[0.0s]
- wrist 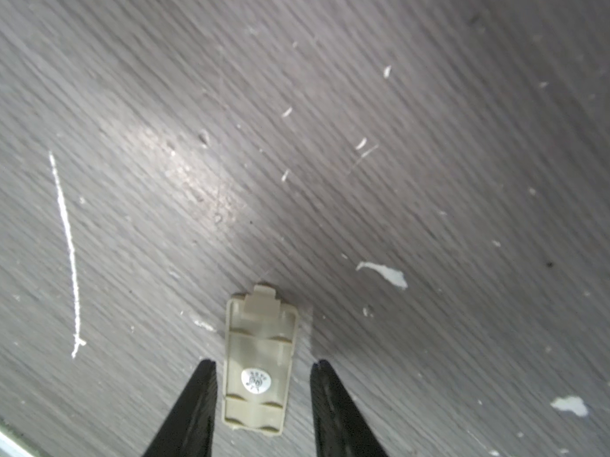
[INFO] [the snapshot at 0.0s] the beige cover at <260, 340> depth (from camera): 10 cm.
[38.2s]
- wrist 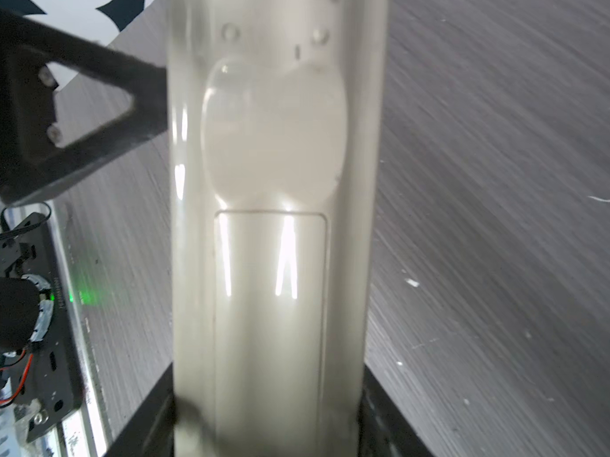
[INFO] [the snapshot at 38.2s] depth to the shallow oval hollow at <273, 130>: 6 cm.
